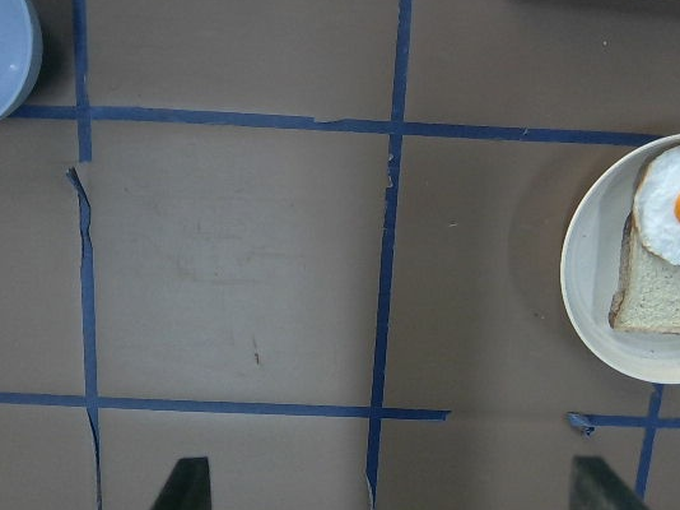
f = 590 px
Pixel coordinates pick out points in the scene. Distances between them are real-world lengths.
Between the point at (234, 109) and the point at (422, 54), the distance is 150 mm.
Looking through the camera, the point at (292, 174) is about 469 mm away.
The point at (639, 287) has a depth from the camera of 470 mm.
